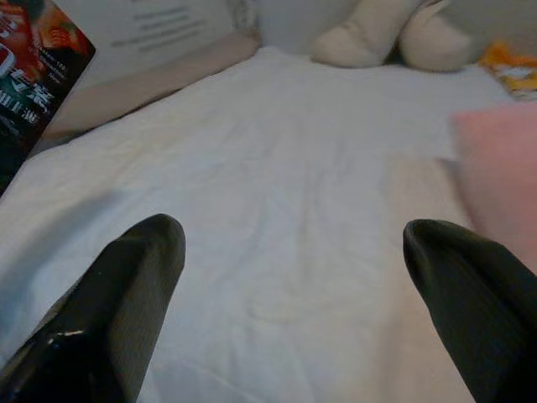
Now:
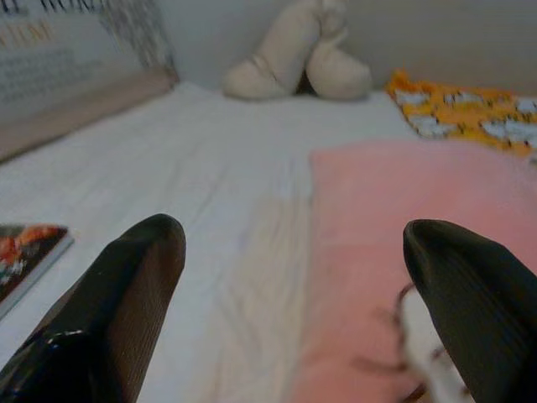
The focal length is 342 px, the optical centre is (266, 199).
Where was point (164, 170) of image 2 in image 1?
[285, 126]
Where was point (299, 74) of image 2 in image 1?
[393, 42]
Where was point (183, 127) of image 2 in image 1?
[285, 88]
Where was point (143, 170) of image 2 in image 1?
[264, 125]
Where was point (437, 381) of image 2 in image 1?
out of view
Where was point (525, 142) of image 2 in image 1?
out of view
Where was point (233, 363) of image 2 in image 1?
hidden
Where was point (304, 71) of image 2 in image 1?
[397, 39]
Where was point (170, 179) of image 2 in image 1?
[294, 134]
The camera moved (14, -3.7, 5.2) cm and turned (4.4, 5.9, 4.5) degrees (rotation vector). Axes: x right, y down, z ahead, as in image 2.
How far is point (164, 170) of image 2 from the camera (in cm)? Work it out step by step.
In image 1: (285, 126)
Lens distortion: small
Corrected for the turn = (285, 126) rotated by (-4.4, -5.9, -4.5) degrees = (245, 153)
Disparity in x = 245 - 164 = 81 px
Pixels from centre = 245 - 266 = -21 px
Depth = (focal length * move right - pixels from centre * move ahead) / disparity = (342 * 14 - (-21) * 5.2) / 81 = (4788 - (-109.2)) / 81 = 4897.2 / 81 = 60.5 cm
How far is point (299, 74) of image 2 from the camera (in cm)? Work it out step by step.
In image 1: (393, 42)
Lens distortion: small
Corrected for the turn = (393, 42) rotated by (-4.4, -5.9, -4.5) degrees = (340, 69)
Disparity in x = 340 - 299 = 41 px
Pixels from centre = 340 - 266 = 74 px
Depth = (focal length * move right - pixels from centre * move ahead) / disparity = (342 * 14 - 74 * 5.2) / 41 = (4788 - 384.8) / 41 = 4403.2 / 41 = 107.4 cm
